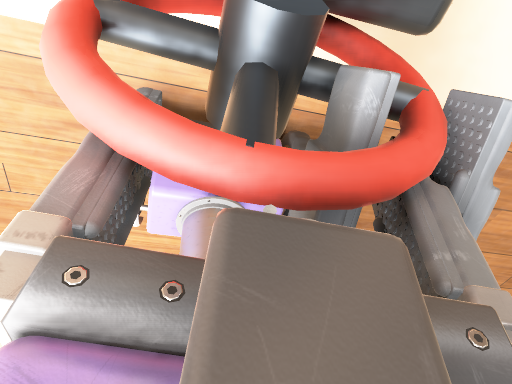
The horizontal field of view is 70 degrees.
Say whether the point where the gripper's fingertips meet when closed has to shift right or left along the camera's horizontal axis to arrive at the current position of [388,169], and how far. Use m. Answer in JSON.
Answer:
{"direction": "right", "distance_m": 0.028}

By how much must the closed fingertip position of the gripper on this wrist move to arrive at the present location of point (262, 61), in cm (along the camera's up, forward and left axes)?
(2.2, -3.5, 0.5)

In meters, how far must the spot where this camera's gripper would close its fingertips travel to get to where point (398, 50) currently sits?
0.176

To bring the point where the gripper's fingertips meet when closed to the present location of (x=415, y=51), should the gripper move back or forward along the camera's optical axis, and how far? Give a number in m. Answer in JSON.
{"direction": "forward", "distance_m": 0.119}

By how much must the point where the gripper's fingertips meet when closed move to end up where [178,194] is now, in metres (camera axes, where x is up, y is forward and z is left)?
(-0.028, 0.734, 0.197)

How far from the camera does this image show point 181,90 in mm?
1093

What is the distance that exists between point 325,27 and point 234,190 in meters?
0.129

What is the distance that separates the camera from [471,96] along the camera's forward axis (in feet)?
0.425

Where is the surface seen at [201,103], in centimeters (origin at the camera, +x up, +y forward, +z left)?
(27.4, 112.7, 16.9)

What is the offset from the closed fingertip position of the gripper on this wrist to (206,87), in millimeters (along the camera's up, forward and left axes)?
(292, 933, 156)

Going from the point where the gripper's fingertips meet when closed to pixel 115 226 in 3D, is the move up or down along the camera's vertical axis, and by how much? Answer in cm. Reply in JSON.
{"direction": "down", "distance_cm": 3.2}

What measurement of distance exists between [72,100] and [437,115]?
11.5 cm

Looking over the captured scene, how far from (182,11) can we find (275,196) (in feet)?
0.419

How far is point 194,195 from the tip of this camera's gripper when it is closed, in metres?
0.760

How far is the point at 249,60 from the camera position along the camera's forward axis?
123mm

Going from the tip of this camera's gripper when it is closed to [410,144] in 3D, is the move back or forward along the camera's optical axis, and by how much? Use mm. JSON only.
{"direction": "back", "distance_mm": 49}

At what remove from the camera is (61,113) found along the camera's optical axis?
112.6 cm

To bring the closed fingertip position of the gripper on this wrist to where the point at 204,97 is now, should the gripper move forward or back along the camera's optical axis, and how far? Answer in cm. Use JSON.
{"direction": "forward", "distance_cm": 95.6}

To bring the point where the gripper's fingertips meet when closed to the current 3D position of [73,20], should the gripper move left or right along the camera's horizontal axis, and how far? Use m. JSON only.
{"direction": "left", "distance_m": 0.062}

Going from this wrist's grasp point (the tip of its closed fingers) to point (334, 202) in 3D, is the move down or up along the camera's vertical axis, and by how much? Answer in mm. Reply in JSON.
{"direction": "down", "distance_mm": 25}
